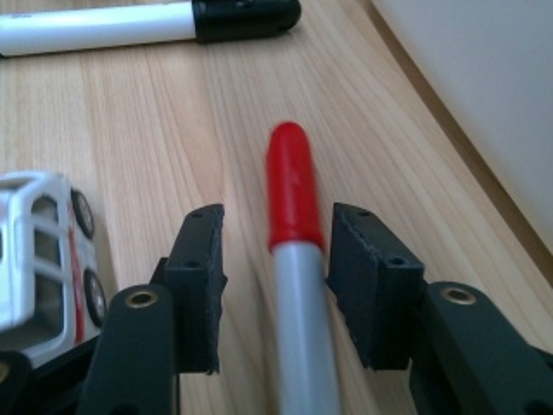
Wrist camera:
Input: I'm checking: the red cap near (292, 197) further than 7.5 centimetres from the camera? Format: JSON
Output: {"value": true}
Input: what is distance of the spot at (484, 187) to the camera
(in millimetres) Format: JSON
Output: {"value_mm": 145}
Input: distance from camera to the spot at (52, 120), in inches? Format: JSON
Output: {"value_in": 5.4}
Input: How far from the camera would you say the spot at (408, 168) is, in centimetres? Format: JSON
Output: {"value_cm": 14.5}
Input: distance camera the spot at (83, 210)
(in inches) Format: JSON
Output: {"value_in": 4.4}
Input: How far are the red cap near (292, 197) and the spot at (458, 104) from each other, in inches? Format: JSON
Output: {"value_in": 2.9}
